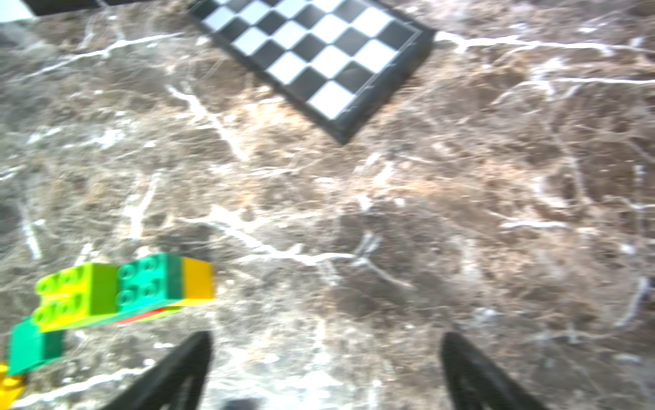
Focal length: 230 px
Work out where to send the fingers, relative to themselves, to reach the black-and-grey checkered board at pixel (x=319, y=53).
About 0.7 cm left, 11.7 cm up and 22.3 cm forward.
